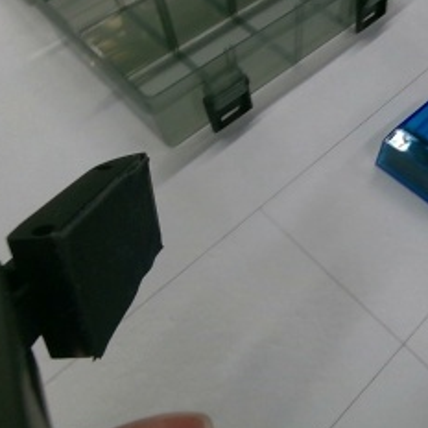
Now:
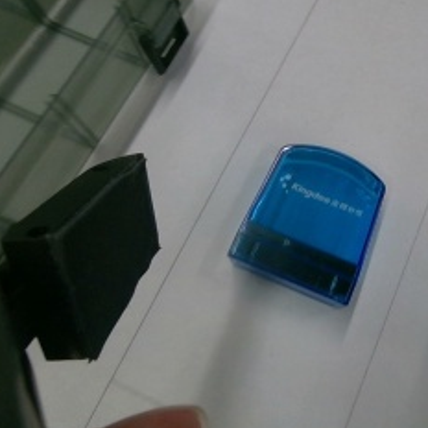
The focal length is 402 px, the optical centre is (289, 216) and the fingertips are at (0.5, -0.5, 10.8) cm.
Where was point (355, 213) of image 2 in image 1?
out of view
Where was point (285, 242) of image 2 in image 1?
out of view
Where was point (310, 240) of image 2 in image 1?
out of view
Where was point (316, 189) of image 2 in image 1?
out of view
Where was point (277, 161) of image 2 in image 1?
out of view
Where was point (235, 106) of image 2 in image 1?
[405, 67]
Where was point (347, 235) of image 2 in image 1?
out of view
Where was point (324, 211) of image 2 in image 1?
out of view
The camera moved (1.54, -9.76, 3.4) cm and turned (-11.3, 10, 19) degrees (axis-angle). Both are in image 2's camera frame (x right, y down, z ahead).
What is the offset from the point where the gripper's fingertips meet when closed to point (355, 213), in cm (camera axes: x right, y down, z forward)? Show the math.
Same point in image 1: out of view, so can't triangulate
Estimated depth ≈ 16.3 cm
Right of the camera = (x - centre x) · depth / focal length = (355 - 289) · 16.3 / 402 = 2.7 cm
Down from the camera = (y - centre y) · depth / focal length = (213 - 216) · 16.3 / 402 = -0.1 cm
From the fingertips = (right, down, depth) - fingertips = (2.7, -0.1, 16.3) - (0.5, -0.5, 10.8) = (2.2, 0.4, 5.5) cm
Between the fingers? no
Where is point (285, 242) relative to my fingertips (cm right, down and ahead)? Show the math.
Same point in image 1: out of view, so can't triangulate
Estimated depth ≈ 15.9 cm
Right of the camera = (x - centre x) · depth / focal length = (285 - 289) · 15.9 / 402 = -0.2 cm
Down from the camera = (y - centre y) · depth / focal length = (242 - 216) · 15.9 / 402 = 1.0 cm
From the fingertips = (right, down, depth) - fingertips = (-0.2, 1.0, 15.9) - (0.5, -0.5, 10.8) = (-0.7, 1.5, 5.1) cm
Between the fingers? no
